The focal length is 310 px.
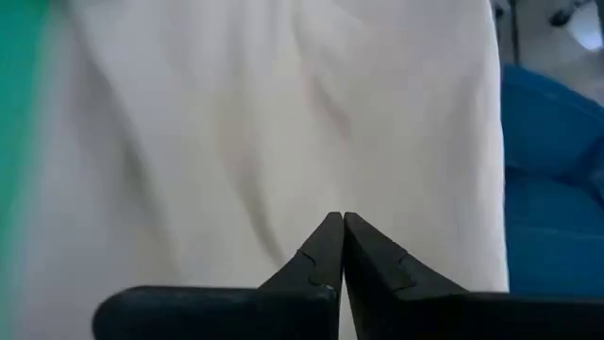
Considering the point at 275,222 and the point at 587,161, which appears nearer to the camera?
the point at 275,222

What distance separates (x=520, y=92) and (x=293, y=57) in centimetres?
44.7

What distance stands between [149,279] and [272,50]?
14.4 cm

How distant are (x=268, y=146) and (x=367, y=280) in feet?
0.393

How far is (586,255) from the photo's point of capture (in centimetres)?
41.2

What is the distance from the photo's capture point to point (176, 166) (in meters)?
0.152

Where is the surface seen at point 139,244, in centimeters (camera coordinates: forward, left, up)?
(14.0, 7.6, -3.3)

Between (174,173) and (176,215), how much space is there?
2.1 cm

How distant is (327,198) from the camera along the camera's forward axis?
0.193 m

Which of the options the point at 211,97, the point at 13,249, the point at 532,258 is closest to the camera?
the point at 13,249

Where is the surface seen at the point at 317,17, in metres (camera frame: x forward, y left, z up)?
(0.206, -0.009, 0.106)

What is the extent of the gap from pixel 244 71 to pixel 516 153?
488 millimetres

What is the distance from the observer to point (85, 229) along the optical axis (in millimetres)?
131

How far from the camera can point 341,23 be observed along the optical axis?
217 millimetres

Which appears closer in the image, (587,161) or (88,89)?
(88,89)

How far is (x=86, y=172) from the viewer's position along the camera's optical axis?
0.135m

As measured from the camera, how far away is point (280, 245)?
0.173 m

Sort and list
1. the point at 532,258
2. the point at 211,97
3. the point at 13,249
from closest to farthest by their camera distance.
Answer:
the point at 13,249 < the point at 211,97 < the point at 532,258

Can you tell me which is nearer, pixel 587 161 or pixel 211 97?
pixel 211 97

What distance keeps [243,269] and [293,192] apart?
5.2 centimetres

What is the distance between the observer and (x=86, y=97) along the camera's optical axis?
141 mm

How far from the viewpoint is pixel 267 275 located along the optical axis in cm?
16.6

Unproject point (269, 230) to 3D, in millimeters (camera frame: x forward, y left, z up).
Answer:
(171, 20, -32)
